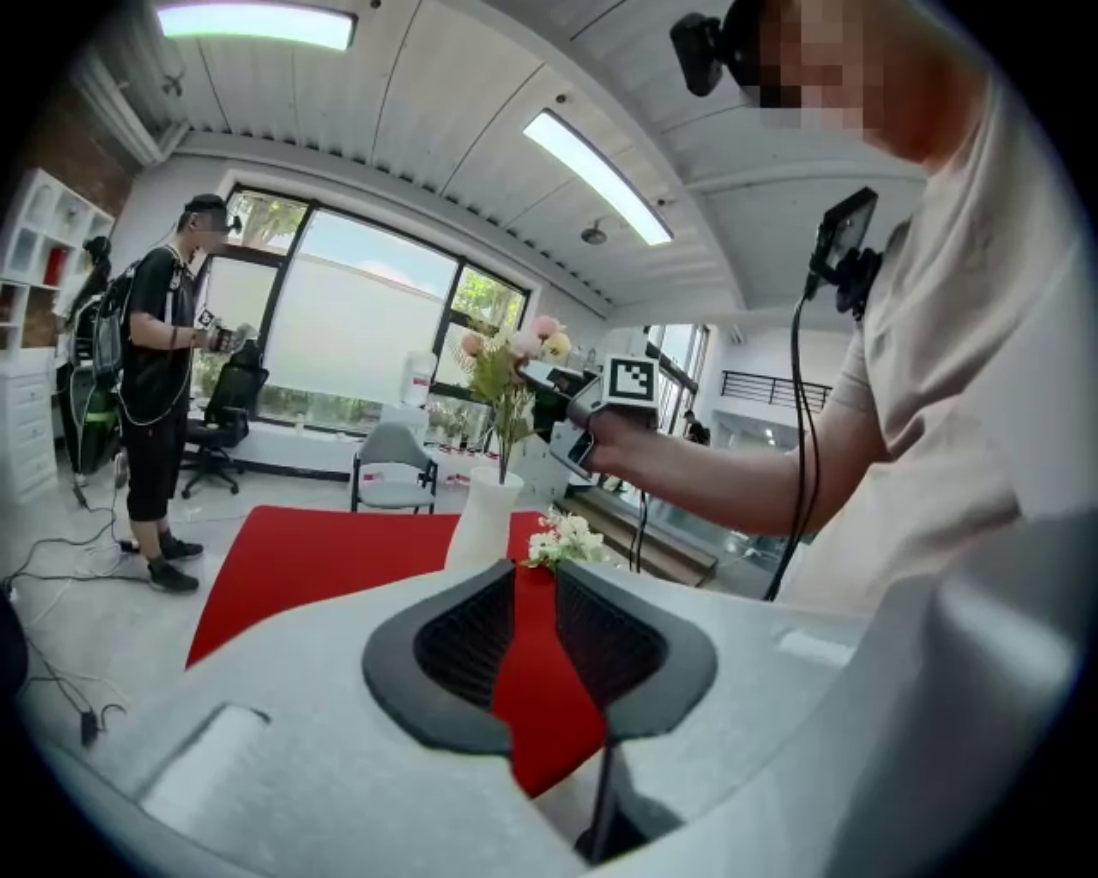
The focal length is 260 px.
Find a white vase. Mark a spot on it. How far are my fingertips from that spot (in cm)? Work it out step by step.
Where the fingertips would meet: at (562, 554), depth ≈ 11.0 cm
White vase: at (482, 535), depth ≈ 34.5 cm
Forward = object depth - fingertip depth = 34.5 - 11.0 = 23.5 cm
Right of the fingertips ≈ -9.4 cm
Down from the fingertips ≈ 8.7 cm
Straight-line distance = √(forward² + right² + down²) = √(23.5² + (-9.4)² + 8.7²) = 26.8 cm
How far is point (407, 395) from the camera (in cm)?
207.9
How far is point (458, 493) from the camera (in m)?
2.72
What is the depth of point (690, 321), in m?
2.68
